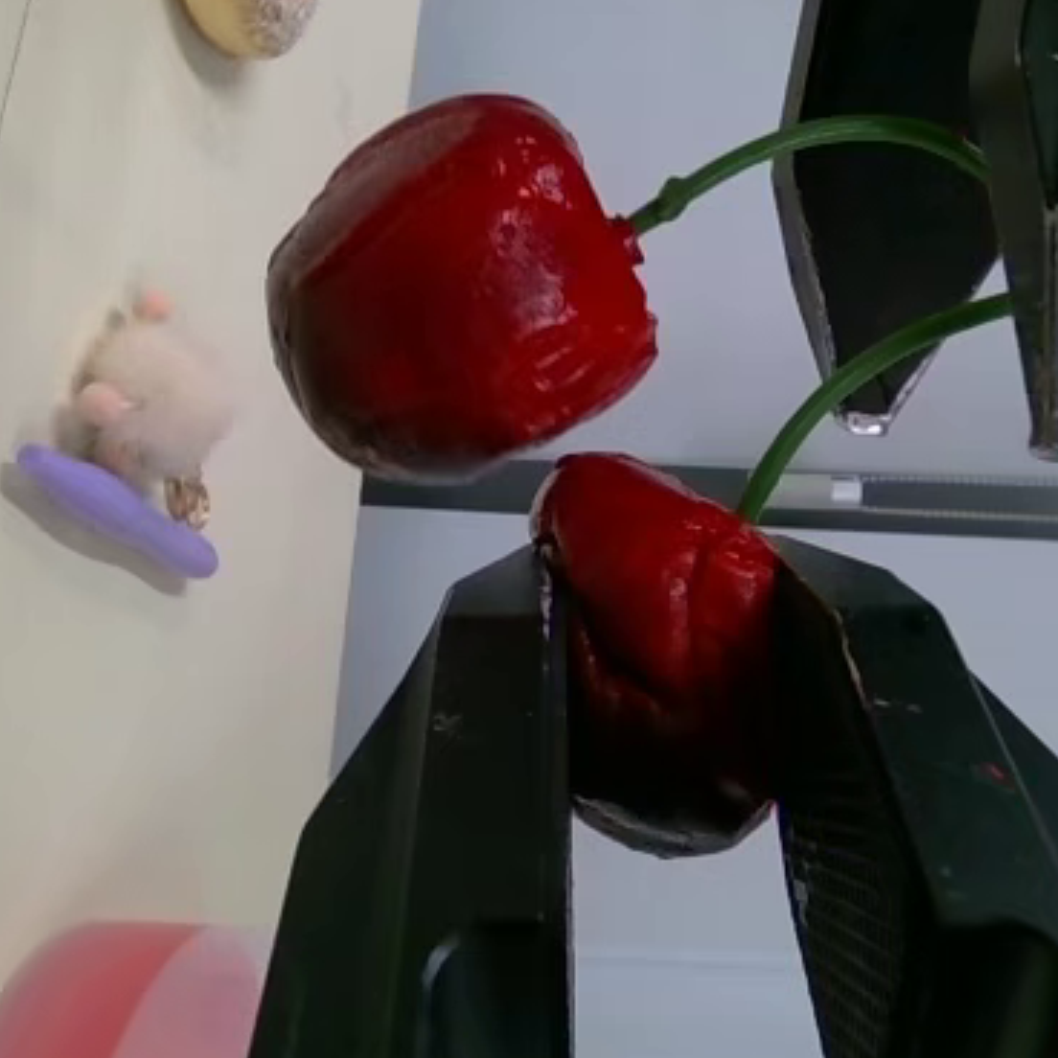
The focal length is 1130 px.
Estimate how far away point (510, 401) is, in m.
0.085
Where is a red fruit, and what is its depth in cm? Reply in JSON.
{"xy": [455, 297], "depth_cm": 8.4}
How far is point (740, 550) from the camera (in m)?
0.085
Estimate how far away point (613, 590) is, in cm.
8.3
